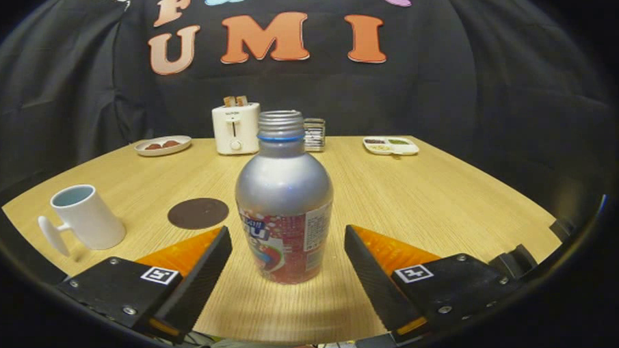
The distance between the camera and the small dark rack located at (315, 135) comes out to 0.654 m.
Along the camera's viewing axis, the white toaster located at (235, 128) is 0.611 m out.
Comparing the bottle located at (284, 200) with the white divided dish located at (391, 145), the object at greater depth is the white divided dish.
